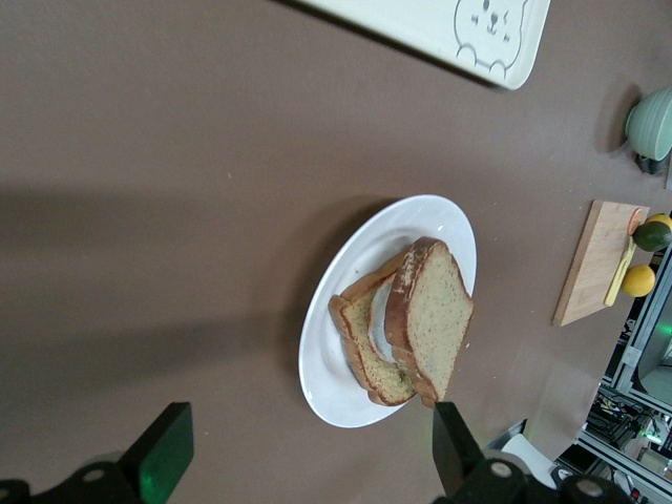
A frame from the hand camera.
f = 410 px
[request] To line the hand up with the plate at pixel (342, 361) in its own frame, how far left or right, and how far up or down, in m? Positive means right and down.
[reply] [0.013, 0.050]
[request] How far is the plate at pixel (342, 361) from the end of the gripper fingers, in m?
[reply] 0.205
